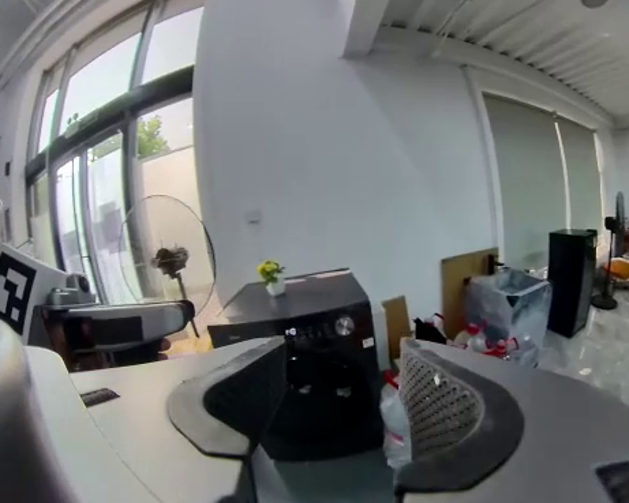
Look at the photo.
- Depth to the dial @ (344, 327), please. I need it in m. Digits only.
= 0.7
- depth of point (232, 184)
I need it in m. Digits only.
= 1.3
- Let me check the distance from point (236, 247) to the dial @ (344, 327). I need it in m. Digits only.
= 1.0
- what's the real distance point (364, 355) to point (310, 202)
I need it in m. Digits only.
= 1.0
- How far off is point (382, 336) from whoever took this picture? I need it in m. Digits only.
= 1.4
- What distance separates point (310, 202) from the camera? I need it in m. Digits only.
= 1.4
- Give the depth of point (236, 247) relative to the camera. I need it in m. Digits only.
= 1.4
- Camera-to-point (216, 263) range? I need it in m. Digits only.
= 1.4
